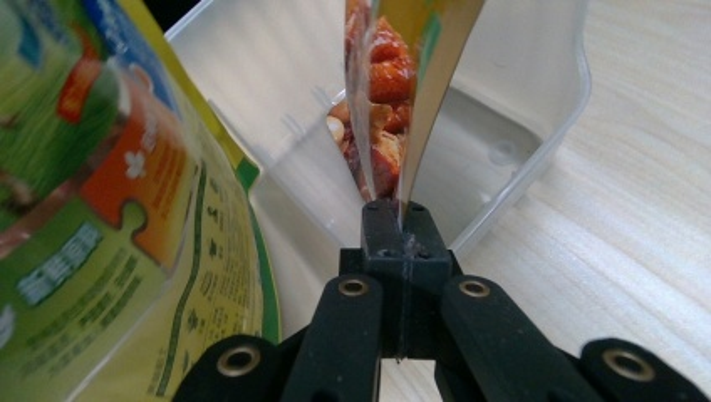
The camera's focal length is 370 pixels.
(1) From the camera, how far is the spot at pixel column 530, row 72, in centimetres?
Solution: Approximately 16.7 cm.
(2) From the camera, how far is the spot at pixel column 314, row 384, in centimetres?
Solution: Approximately 4.9 cm.
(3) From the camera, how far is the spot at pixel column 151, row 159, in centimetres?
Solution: Approximately 8.9 cm.
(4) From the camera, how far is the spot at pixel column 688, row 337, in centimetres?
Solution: Approximately 13.4 cm.
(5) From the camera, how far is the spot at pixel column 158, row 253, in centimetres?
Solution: Approximately 8.9 cm.
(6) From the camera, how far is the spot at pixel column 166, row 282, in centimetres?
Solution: Approximately 9.2 cm.
